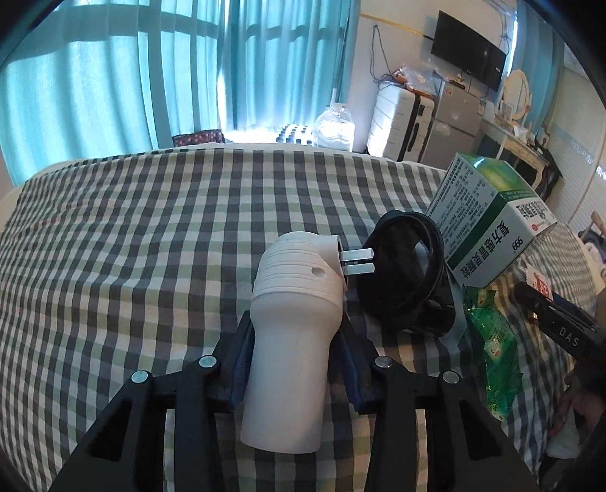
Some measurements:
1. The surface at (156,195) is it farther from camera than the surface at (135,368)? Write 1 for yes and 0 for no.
1
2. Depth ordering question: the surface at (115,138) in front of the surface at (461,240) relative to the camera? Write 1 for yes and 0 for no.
0
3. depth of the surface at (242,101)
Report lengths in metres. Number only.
1.431
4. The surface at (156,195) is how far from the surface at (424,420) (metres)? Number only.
0.230
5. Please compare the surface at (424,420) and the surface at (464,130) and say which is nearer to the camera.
surface at (424,420)
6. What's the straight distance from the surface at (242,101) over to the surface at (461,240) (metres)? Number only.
1.819
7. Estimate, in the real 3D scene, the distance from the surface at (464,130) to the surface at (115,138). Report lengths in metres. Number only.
1.844
